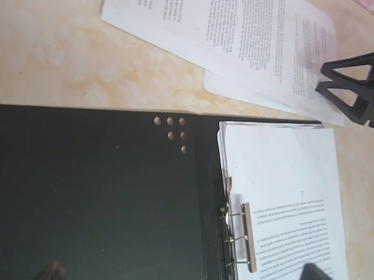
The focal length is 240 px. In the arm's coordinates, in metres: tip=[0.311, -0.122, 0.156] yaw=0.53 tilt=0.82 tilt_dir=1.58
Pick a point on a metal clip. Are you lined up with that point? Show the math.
Metal clip: pixel (247, 237)
Going straight down, the gripper lands at: (100, 233)
Error right in the picture ≈ 0.156 m
Error up in the picture ≈ -0.013 m
Picture right, in the arm's axes = (cos(yaw), sin(yaw)) = (cos(0.53), sin(0.53)) = (0.863, 0.506)
Picture up, in the arm's axes = (-sin(yaw), cos(yaw)) = (-0.506, 0.863)
Move = error right · picture right + error up · picture up = 0.156 · (0.863, 0.506) + (-0.013) · (-0.506, 0.863) = (0.141, 0.068) m
Goal = tip + move = (0.311, -0.122) + (0.141, 0.068) = (0.452, -0.054) m
Length of the move = √(0.141² + 0.068²) = 0.157 m
Lined up (within 0.02 m)? 0.157 ≥ 0.02, so no
